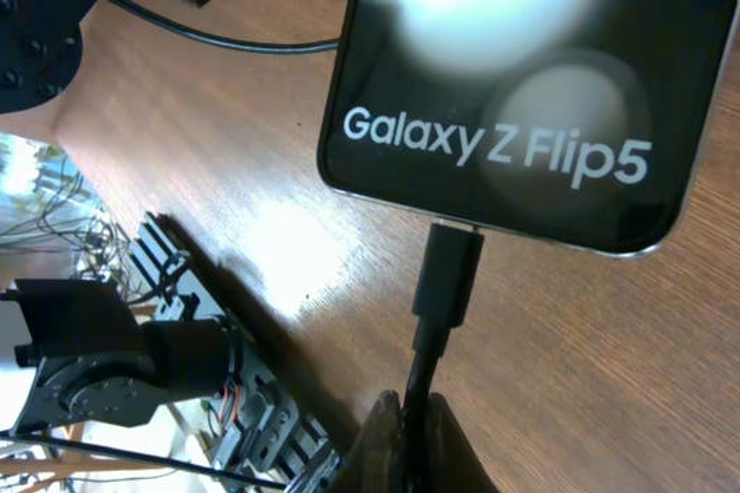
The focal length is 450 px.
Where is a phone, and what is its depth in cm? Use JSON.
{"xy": [516, 117], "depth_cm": 8.3}
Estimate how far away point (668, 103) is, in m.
0.07
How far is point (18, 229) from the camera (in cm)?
208.0
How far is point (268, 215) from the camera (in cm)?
40.4
